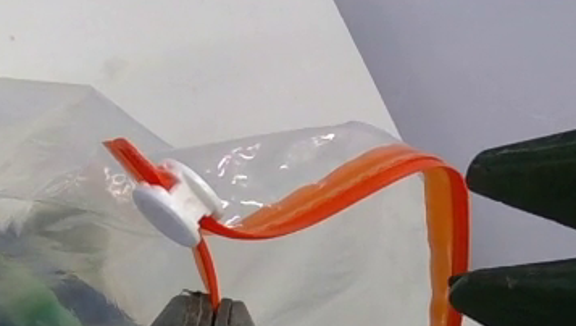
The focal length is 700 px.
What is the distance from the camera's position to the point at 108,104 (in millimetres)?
465

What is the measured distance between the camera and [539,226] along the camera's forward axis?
0.739 m

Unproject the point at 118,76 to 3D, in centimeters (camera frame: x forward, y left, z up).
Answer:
(48.4, 11.8, 5.9)

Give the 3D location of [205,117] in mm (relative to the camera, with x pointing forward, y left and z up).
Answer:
(534, 63, 34)

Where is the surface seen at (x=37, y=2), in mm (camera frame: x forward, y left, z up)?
(457, 164, 104)

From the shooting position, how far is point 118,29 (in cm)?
50.3

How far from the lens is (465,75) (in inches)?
29.06

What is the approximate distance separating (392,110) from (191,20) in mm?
294

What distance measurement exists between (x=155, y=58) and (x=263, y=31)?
14.5 centimetres

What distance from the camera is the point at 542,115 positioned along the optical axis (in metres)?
0.712

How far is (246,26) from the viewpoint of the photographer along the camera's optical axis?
620 mm

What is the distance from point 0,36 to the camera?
425mm

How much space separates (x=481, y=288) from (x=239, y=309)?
0.087 metres

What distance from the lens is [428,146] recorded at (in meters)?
0.776

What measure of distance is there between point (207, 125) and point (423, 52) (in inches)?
12.21

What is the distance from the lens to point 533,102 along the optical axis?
71.4 centimetres
